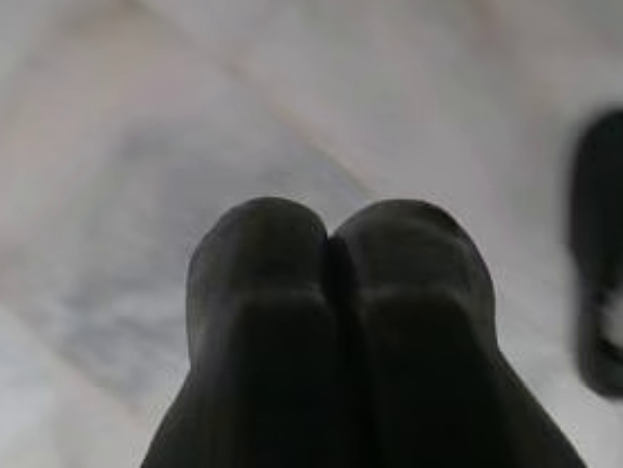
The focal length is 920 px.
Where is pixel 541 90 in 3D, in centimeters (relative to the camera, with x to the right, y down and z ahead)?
(15.1, -9.5, 60.8)

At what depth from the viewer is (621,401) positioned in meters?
0.637

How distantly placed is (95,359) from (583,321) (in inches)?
13.63

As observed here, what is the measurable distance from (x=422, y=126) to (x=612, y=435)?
25.1 centimetres

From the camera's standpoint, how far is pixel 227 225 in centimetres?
9.8

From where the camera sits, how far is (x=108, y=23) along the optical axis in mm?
630

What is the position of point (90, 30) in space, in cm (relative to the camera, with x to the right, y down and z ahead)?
(-15.5, -14.4, 63.2)

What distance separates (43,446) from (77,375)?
0.209 ft

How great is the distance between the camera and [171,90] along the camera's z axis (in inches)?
24.91

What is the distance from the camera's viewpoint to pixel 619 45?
59.9cm

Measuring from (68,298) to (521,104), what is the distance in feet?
1.143

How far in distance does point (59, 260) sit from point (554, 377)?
36.0cm

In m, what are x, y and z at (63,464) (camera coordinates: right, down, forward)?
(-0.187, 0.174, 0.685)

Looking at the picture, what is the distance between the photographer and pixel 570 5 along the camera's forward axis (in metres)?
0.598

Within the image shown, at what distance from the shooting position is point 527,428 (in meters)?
0.067

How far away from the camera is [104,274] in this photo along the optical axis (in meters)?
0.659

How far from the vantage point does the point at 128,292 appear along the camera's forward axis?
0.660 m

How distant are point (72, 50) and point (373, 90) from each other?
21.3cm
